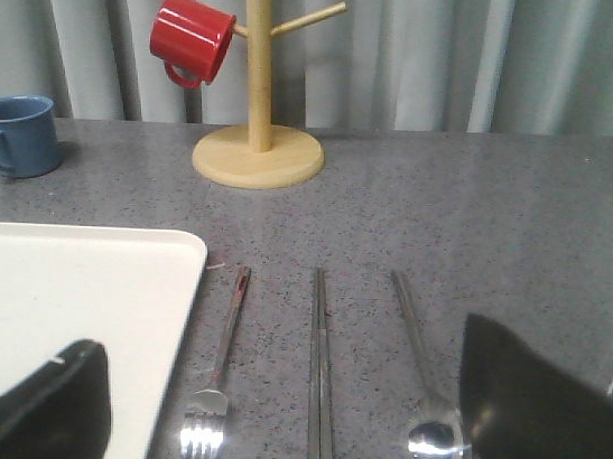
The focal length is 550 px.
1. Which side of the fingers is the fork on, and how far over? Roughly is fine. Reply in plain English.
Just about 2 inches to the left.
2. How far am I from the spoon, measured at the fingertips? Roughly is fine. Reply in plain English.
9 inches from the fingertips.
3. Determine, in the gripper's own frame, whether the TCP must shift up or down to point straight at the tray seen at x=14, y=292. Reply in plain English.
Go down.
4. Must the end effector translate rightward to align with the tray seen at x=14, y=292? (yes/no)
no
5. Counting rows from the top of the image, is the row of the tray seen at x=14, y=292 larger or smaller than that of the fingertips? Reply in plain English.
The row number is smaller for the tray seen at x=14, y=292.
